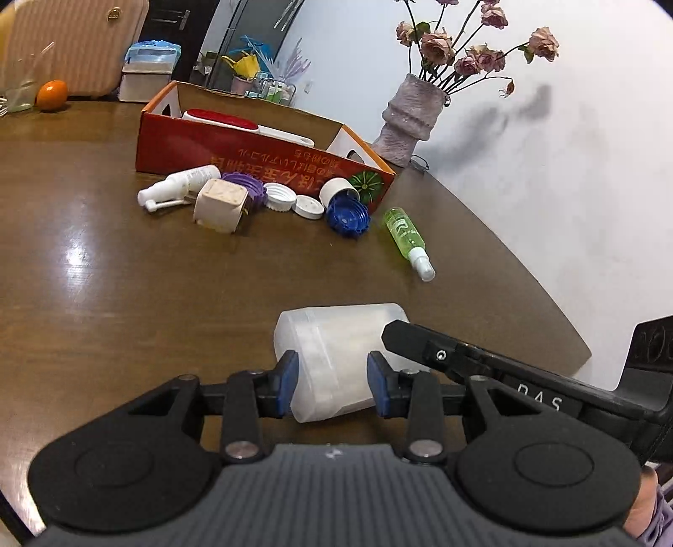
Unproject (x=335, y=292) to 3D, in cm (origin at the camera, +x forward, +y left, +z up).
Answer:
(28.5, 0.0, -1.1)

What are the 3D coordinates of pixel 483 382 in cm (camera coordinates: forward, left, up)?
(9.0, -4.8, -3.3)

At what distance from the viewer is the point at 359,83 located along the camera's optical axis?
51.36 inches

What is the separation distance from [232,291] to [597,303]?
0.69 m

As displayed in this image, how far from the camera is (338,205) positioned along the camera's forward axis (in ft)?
1.21

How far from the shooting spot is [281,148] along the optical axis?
334 millimetres

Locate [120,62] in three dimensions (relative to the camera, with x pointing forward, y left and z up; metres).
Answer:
(0.370, 0.399, 0.404)

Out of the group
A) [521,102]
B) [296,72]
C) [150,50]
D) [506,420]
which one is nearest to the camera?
[506,420]

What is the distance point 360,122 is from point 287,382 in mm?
1395

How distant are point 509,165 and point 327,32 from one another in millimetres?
1729

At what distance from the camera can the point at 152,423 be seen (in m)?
0.06

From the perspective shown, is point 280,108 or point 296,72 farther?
point 296,72

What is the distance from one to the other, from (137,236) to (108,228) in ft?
0.10

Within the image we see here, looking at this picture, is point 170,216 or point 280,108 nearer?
point 170,216

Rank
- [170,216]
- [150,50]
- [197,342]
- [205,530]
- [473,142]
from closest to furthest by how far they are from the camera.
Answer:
[205,530] < [197,342] < [170,216] < [150,50] < [473,142]

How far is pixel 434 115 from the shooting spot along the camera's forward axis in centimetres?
68.7

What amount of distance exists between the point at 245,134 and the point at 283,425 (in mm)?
289

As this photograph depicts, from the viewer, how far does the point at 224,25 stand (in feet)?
10.06

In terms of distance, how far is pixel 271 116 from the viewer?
50.4cm

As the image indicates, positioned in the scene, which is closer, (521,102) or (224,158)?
(224,158)

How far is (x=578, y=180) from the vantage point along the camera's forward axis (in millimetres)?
526

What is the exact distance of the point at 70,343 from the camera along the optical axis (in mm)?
137

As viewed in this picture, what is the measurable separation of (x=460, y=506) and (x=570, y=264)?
719mm
